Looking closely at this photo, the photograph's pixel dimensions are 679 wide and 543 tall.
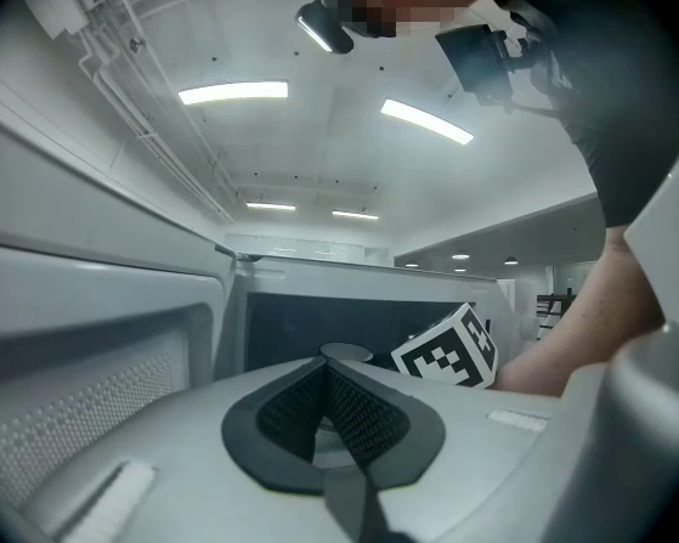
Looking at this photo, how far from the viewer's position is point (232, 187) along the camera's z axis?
4535 millimetres

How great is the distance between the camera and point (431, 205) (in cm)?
417.8

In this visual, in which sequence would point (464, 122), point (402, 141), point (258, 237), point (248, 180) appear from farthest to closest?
point (258, 237), point (248, 180), point (402, 141), point (464, 122)

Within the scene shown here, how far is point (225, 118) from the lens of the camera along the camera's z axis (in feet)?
7.518

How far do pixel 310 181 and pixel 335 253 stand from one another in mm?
2341

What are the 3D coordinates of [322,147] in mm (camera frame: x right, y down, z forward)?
(-327, -2622, 3426)

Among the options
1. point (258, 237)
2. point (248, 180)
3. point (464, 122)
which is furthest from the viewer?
point (258, 237)

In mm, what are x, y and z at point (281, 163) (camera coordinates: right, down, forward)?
(-1351, -2575, 3839)

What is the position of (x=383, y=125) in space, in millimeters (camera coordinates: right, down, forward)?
(833, -2644, 2792)

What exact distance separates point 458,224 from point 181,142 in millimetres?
5960

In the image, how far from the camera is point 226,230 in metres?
5.149

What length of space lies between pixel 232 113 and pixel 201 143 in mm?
1129

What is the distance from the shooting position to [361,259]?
610.6cm

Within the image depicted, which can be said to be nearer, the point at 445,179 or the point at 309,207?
the point at 445,179

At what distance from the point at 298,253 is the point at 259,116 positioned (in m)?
3.850

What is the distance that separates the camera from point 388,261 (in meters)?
6.208

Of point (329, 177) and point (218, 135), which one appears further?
point (329, 177)

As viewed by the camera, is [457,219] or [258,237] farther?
[258,237]

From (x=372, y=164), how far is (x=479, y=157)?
231.2 cm

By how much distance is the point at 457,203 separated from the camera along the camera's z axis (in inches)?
136.22

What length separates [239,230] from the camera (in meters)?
5.251

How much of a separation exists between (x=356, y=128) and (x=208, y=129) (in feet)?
9.204

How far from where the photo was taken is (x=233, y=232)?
5.200 m
